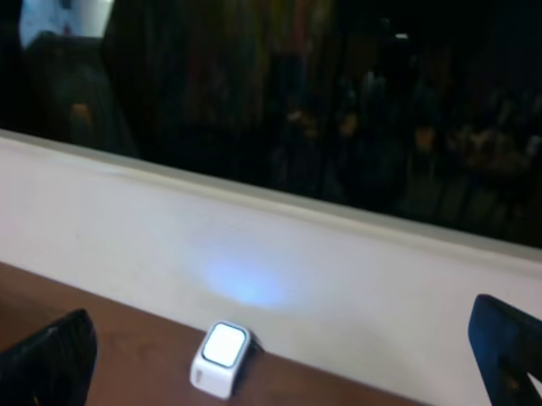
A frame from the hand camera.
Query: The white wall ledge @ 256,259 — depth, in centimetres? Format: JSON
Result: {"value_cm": 75.3}
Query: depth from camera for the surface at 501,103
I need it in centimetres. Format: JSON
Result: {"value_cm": 56.6}
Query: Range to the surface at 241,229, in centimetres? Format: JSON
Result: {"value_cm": 73.7}
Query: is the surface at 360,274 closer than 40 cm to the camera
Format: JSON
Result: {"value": false}
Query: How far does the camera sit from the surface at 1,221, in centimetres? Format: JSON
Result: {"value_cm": 96.1}
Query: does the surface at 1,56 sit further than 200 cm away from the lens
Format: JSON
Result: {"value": false}
